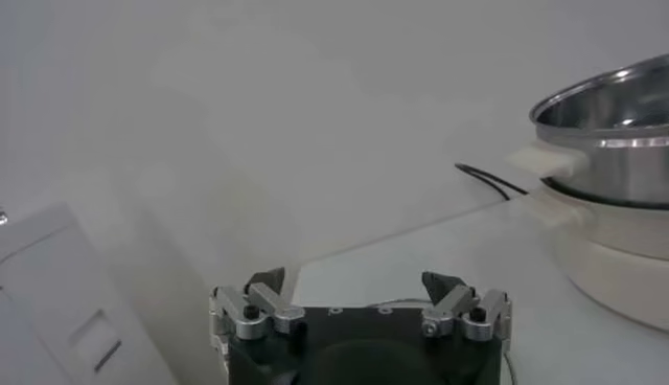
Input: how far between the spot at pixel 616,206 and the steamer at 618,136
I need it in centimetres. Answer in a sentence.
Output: The estimated distance from the steamer at 618,136 to the spot at pixel 616,206 is 6.3 centimetres.
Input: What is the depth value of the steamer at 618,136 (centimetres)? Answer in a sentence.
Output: The camera is separated from the steamer at 618,136 by 29.3 centimetres.
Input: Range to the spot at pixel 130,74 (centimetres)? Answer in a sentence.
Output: From where the picture was taken, the spot at pixel 130,74 is about 60.4 centimetres away.
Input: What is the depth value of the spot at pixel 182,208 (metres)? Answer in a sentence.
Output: From where the picture was taken, the spot at pixel 182,208 is about 0.681 metres away.
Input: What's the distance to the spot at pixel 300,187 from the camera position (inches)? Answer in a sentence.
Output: In this image, the depth of the spot at pixel 300,187 is roughly 26.5 inches.
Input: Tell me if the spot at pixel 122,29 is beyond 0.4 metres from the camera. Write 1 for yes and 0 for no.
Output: 1
